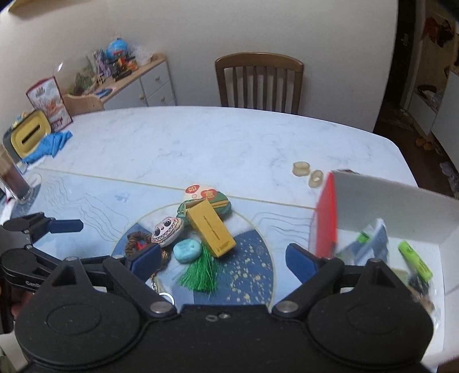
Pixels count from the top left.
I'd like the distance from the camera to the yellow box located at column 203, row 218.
26.9 cm
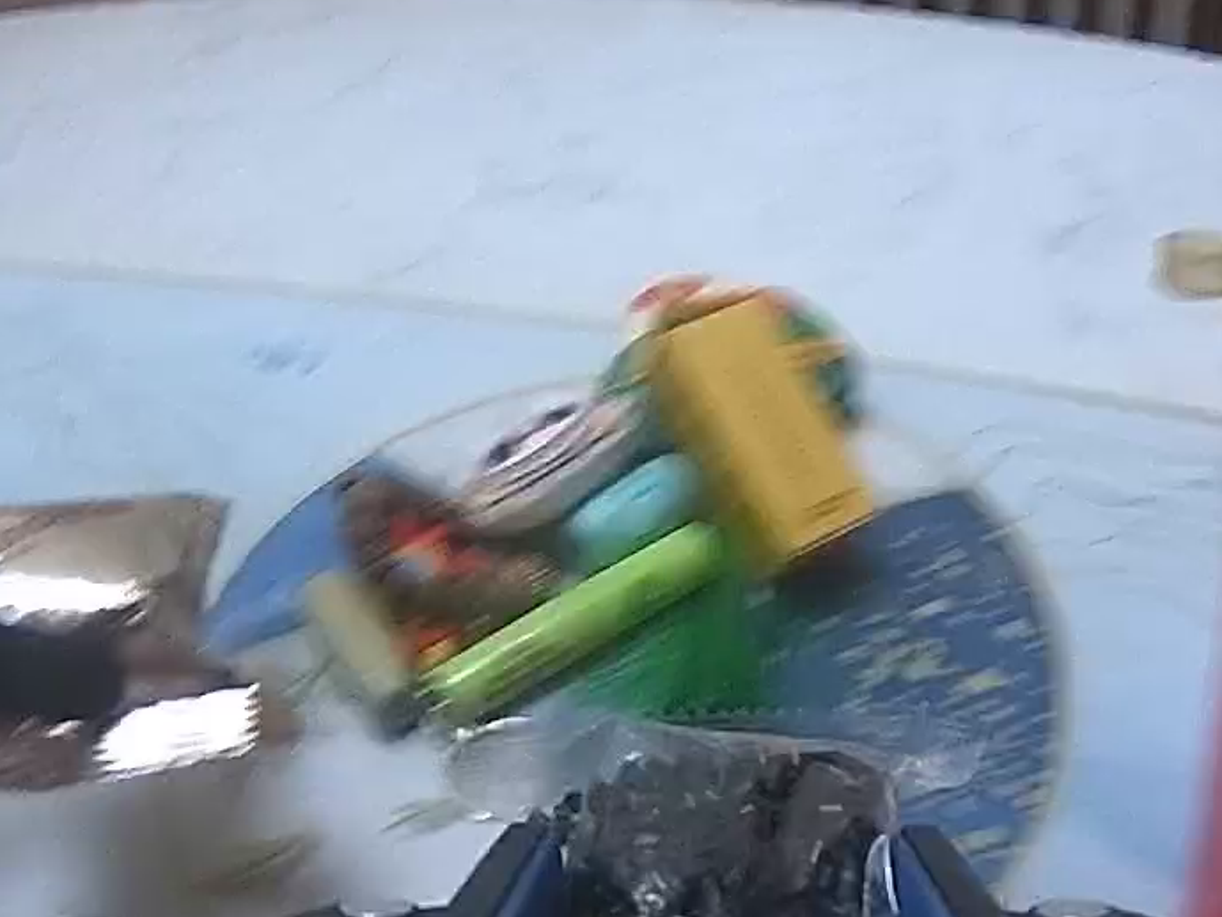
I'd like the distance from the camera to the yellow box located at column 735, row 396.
35.5 cm
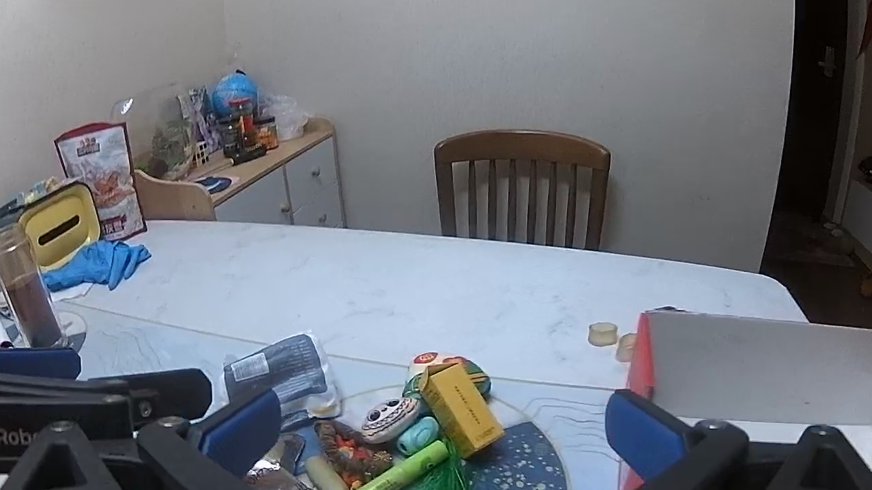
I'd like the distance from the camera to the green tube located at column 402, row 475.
37.0 cm
